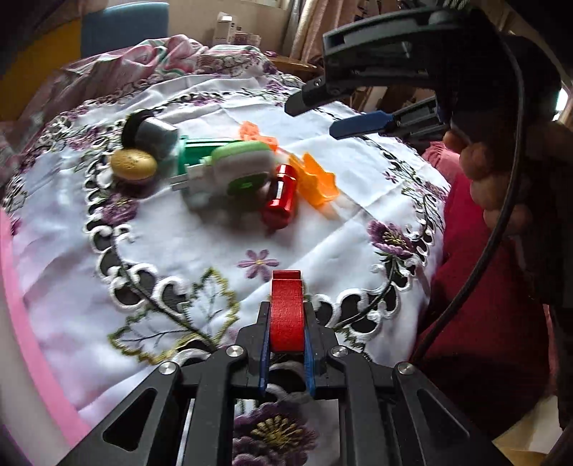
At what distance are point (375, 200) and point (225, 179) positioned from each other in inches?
6.95

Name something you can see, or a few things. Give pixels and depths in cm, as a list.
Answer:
- embroidered tablecloth (186, 247): 15.6 cm
- red cylinder (280, 196): 17.7 cm
- small red block (285, 310): 10.4 cm
- grey-black cylinder (150, 133): 18.1 cm
- gold lid (133, 165): 16.5 cm
- green-and-white gadget (233, 169): 16.0 cm

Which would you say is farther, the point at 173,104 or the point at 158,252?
the point at 173,104

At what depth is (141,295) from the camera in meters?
0.124

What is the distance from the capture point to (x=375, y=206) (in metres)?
0.238

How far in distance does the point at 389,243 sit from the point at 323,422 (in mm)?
172

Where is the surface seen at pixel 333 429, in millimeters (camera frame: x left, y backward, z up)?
(-31, -102, -113)

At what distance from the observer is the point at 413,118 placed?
5.04 inches

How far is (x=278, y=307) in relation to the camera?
0.347 feet

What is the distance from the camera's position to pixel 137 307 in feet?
0.389

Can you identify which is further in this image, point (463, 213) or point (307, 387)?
point (463, 213)

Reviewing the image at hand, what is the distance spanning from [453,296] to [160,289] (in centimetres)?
23.1

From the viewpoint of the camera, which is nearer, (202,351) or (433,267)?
(202,351)

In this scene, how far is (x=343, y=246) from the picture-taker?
18.9cm

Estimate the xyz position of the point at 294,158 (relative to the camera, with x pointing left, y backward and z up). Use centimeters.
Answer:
(-1.0, -21.7, 9.6)

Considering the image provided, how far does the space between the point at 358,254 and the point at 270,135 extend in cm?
21.3

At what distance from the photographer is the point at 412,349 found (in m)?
0.152

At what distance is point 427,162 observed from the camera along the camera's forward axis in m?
0.417
